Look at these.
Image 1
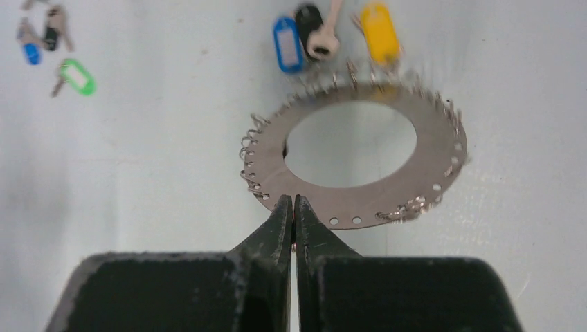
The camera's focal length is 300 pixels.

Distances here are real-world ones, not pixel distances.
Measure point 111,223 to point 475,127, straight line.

397 mm

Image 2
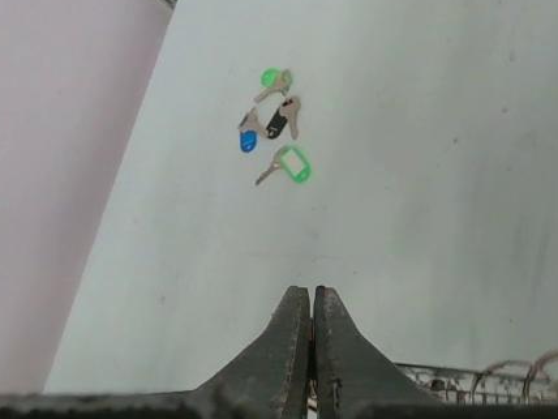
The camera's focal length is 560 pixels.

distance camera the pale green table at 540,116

442 mm

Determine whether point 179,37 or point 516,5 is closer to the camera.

point 516,5

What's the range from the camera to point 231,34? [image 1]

277 mm

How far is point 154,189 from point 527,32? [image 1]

364 mm

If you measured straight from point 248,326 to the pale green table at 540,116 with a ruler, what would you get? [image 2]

324 mm

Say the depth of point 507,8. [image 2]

496 mm

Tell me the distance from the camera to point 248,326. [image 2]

548 mm

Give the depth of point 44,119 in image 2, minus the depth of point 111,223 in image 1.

423 mm

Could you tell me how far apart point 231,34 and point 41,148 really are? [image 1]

306 mm

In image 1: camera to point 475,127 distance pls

224 mm

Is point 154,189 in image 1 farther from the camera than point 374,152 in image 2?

nope

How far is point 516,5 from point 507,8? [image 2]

8 mm

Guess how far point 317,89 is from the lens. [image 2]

608 mm

